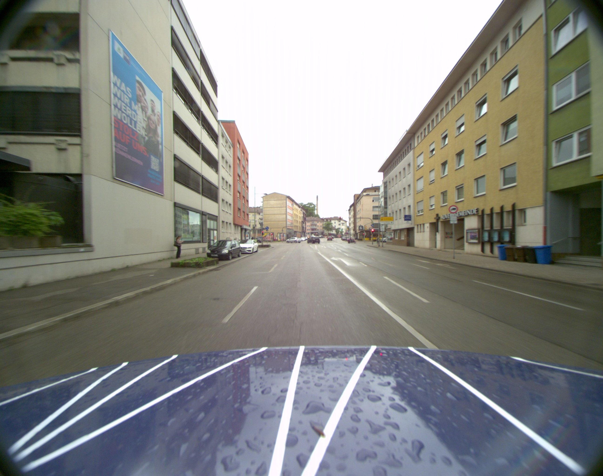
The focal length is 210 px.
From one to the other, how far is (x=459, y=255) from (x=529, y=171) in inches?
296

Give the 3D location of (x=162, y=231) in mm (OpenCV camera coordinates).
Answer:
(-9092, -589, 13744)

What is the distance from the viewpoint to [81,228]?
856 centimetres

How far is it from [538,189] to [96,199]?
21.7 metres

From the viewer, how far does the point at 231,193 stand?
101ft

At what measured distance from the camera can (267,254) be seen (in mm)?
22014

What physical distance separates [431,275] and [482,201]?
11115 millimetres

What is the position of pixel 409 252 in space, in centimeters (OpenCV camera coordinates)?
(1097, 131, 2183)

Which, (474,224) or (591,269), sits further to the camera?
(474,224)

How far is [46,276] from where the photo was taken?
7057 mm

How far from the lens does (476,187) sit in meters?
16.4

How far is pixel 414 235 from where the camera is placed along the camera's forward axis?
29564 millimetres

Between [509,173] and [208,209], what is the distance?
2514 centimetres

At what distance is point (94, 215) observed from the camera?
8839 mm

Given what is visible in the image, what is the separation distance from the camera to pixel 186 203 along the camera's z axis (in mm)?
17038

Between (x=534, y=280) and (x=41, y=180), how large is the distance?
18.7m

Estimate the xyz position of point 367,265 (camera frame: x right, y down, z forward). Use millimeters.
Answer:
(3655, 1414, 11959)

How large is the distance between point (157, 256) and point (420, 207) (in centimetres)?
2800

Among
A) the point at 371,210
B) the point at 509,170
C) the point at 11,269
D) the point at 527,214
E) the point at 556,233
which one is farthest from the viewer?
the point at 371,210

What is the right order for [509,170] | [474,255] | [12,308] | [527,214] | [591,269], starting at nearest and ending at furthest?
[12,308], [591,269], [527,214], [509,170], [474,255]

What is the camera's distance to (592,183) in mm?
9194

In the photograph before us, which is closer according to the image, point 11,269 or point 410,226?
point 11,269

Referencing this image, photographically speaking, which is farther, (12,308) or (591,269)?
(591,269)
